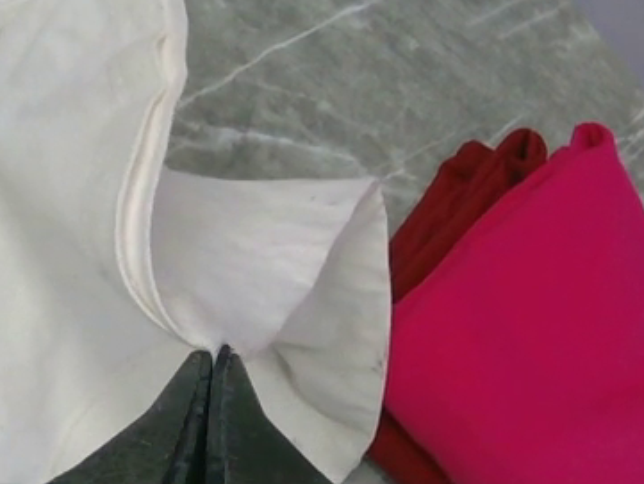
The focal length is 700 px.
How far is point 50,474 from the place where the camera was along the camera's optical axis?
306 millimetres

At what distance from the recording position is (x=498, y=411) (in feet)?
1.19

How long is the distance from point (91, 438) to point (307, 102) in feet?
0.71

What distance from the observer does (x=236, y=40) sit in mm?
392

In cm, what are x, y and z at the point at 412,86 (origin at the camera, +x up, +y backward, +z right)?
(9.4, -44.4, 5.4)

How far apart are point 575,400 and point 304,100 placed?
0.22 m

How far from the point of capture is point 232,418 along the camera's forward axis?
102mm

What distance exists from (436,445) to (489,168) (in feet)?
0.55

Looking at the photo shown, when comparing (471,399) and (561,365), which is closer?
(471,399)

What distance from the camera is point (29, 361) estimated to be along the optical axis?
31.0 cm

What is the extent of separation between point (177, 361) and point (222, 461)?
0.880 feet

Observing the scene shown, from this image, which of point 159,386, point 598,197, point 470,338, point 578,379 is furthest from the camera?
point 598,197

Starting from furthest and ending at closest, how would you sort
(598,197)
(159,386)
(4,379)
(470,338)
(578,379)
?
1. (598,197)
2. (578,379)
3. (470,338)
4. (159,386)
5. (4,379)

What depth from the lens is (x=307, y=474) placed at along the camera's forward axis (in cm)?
8.4

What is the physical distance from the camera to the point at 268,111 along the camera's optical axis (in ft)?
1.29

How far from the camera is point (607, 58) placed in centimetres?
53.0

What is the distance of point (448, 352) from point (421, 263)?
57 mm

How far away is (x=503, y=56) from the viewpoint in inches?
19.02

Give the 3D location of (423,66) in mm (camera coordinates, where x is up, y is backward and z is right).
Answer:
(107, -450, 62)

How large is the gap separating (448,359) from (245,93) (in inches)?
7.02

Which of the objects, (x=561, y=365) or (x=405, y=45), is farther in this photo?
(x=405, y=45)

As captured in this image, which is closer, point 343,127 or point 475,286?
point 475,286

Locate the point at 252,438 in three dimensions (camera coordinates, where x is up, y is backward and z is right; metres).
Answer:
(-0.027, -0.095, -0.010)
